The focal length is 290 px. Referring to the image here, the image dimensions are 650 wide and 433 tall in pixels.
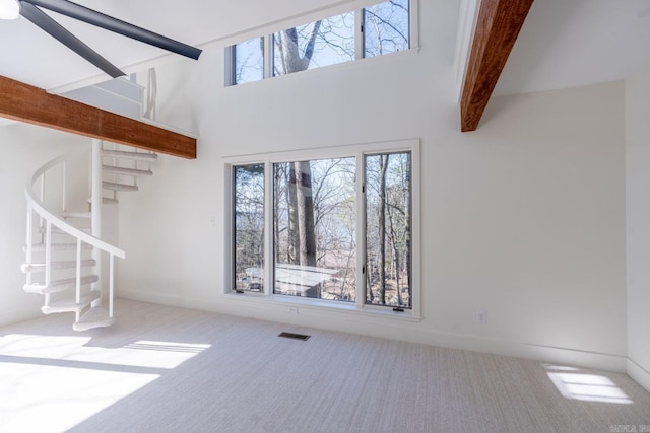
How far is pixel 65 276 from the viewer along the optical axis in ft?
13.5

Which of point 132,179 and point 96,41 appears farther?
point 132,179

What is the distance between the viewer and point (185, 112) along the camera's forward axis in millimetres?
4266

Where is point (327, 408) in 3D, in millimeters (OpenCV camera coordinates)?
(18, 1328, 1988)

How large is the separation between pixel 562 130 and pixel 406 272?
195 cm

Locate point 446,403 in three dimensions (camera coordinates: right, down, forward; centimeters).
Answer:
(86, 132, 204)

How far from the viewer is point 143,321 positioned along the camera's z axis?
360 centimetres

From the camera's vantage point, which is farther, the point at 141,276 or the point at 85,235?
the point at 141,276

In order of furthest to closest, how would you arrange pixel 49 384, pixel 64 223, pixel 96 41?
pixel 64 223 > pixel 49 384 > pixel 96 41

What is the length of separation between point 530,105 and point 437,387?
2.60 meters

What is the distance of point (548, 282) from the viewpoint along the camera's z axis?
8.58ft

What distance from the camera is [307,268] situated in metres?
3.65

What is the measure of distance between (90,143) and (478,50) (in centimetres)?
511

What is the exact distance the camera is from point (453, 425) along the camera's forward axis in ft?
5.98

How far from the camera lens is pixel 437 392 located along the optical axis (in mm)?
2148

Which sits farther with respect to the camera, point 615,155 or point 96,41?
point 615,155

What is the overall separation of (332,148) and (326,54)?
1216mm

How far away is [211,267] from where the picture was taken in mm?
4035

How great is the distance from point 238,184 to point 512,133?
3.31 metres

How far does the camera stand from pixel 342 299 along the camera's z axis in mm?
3477

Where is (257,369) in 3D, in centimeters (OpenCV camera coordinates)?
(-58, 132, 247)

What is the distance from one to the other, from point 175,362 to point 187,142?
2800mm

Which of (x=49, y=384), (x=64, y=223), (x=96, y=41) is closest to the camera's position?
(x=96, y=41)
